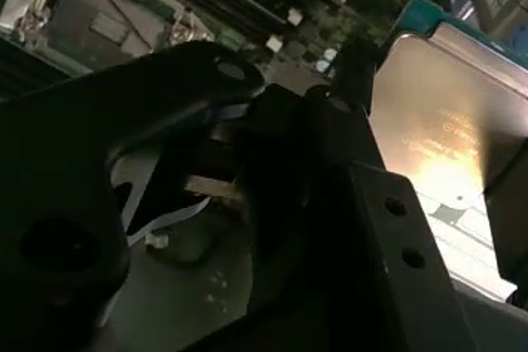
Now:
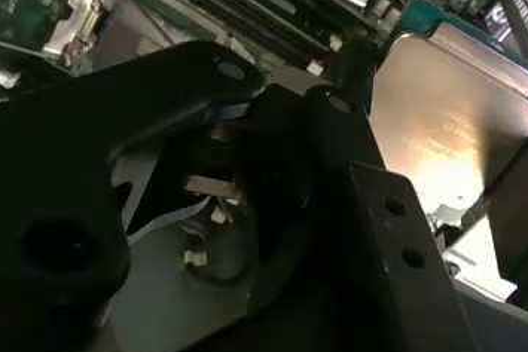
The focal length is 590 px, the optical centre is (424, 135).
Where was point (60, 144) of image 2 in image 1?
on the gripper
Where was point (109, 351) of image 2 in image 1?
on the gripper
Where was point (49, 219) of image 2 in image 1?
on the gripper
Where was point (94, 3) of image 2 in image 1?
out of view
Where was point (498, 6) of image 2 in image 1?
out of view
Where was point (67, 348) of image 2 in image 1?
on the gripper
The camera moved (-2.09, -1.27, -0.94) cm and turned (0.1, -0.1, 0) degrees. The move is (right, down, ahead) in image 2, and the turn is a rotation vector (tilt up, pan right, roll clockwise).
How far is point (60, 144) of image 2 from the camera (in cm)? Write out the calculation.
Match in image 1: it moves with the camera, so can't triangulate
Depth ≈ 7.3 cm
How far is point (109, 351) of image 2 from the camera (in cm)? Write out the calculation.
Match in image 1: it moves with the camera, so can't triangulate
Depth ≈ 6.3 cm
